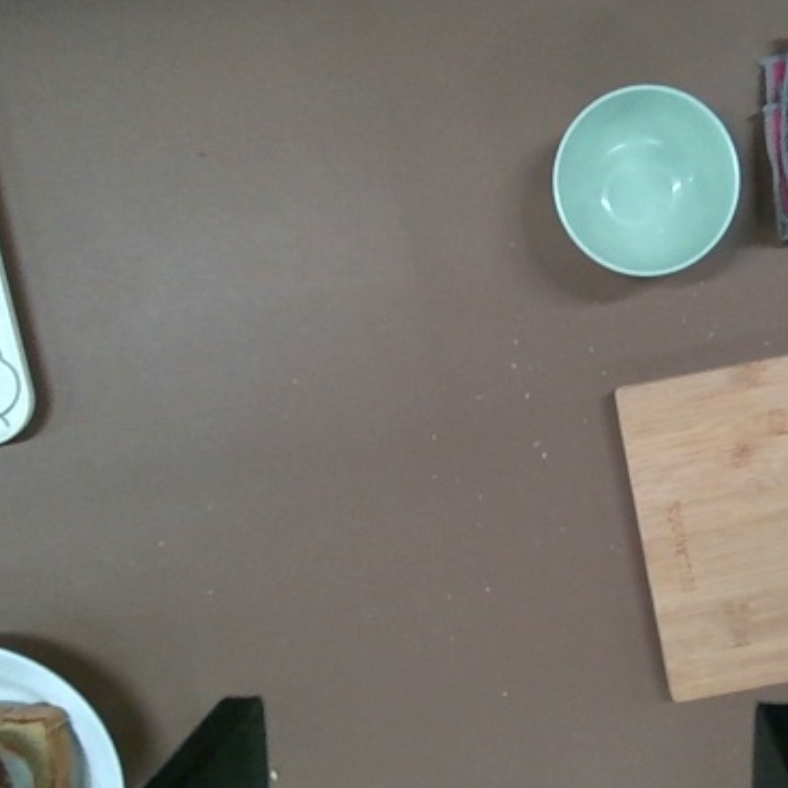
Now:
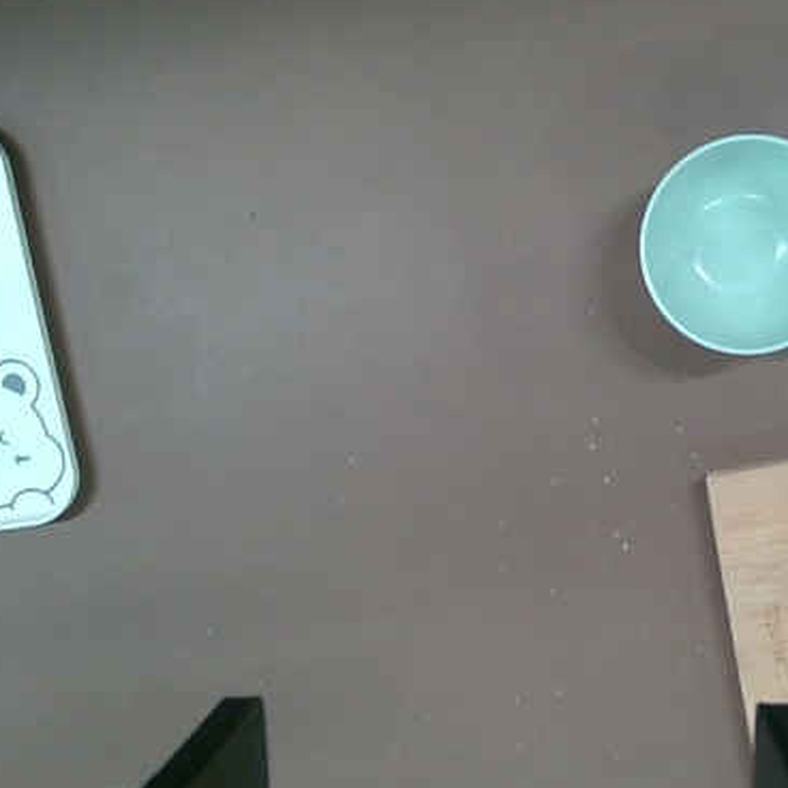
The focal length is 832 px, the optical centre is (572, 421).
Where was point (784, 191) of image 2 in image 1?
[678, 137]
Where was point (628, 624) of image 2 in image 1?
[548, 524]
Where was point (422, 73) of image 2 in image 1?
[358, 29]
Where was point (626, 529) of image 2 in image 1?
[545, 439]
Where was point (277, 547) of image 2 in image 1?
[225, 462]
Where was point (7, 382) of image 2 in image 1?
out of view
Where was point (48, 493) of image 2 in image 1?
[3, 416]
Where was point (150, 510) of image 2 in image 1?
[104, 430]
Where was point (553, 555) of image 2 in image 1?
[480, 464]
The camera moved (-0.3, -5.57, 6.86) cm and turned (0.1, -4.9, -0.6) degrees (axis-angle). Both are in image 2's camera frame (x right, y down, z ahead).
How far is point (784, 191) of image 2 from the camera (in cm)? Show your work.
Match in image 1: (678, 137)
Lens distortion: small
Without the rotation = (678, 137) rotated by (-0.1, 4.9, 0.6) degrees = (754, 136)
Disparity in y = 136 - 191 = -55 px
Pixels from centre = 136 - 421 = -285 px
Depth = (focal length · move down - pixels from centre · move ahead) / disparity = (832 · (-5.57) - (-285) · 6.86) / (-55) = (-4634.24 - (-1955.1)) / (-55) = -2679.14 / (-55) = 48.7 cm
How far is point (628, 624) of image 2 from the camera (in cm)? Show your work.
Match in image 1: (548, 524)
Lens distortion: small
Without the rotation = (548, 524) rotated by (-0.1, 4.9, 0.6) degrees = (618, 526)
Disparity in y = 526 - 624 = -98 px
Pixels from centre = 526 - 421 = 105 px
Depth = (focal length · move down - pixels from centre · move ahead) / disparity = (832 · (-5.57) - 105 · 6.86) / (-98) = (-4634.24 - 720.3) / (-98) = -5354.54 / (-98) = 54.6 cm
